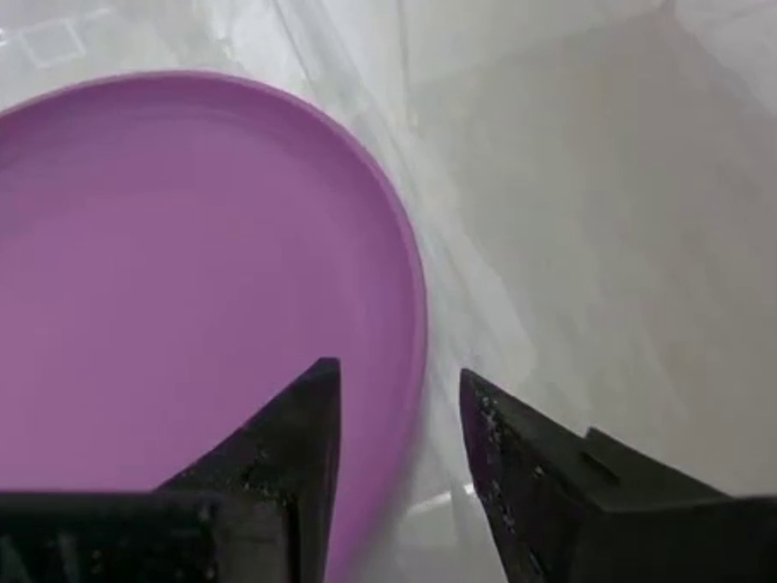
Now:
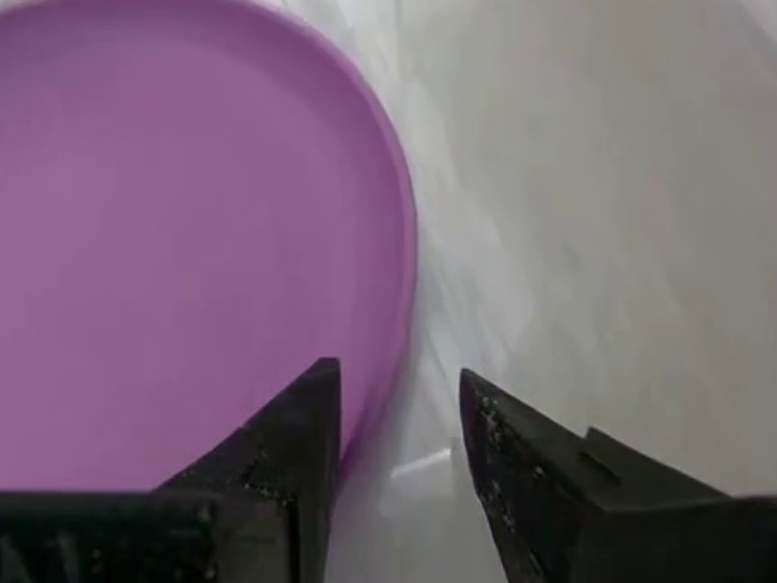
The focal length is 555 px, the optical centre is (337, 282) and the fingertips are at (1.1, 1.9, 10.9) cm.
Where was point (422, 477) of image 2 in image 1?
[432, 520]
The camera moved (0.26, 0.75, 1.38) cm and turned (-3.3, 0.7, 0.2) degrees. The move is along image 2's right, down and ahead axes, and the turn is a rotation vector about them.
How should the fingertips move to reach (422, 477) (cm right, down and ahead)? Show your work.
Same point in image 1: (432, 520)
Lens distortion: small, but the shift is too small to rely on once the turn is undone
Depth ~ 11.5 cm
Right of the camera = (x - centre x) * depth / focal length = (422 - 337) * 11.5 / 555 = 1.8 cm
Down from the camera = (y - centre y) * depth / focal length = (477 - 282) * 11.5 / 555 = 4.0 cm
From the fingertips = (right, down, depth) - fingertips = (1.8, 4.0, 11.5) - (1.1, 1.9, 10.9) = (0.7, 2.1, 0.6) cm
Between the fingers? no
